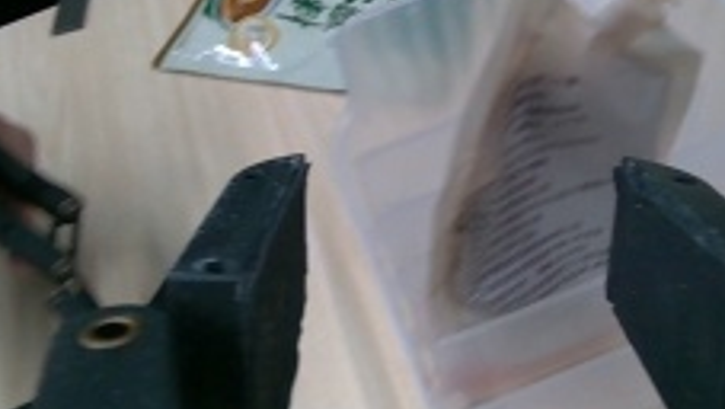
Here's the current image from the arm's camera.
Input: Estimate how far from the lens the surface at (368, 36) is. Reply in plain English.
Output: About 25.8cm from the camera.
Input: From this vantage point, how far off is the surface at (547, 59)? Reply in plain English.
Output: Its depth is about 15.7cm.
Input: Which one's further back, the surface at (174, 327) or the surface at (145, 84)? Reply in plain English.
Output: It's the surface at (145, 84).
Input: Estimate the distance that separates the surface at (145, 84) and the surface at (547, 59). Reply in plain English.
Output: My estimate is 30.4cm.
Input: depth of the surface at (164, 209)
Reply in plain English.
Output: Its depth is about 34.9cm.
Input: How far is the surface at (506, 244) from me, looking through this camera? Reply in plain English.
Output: Approximately 19.3cm.
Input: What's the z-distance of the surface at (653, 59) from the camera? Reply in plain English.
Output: It's roughly 16.1cm from the lens.
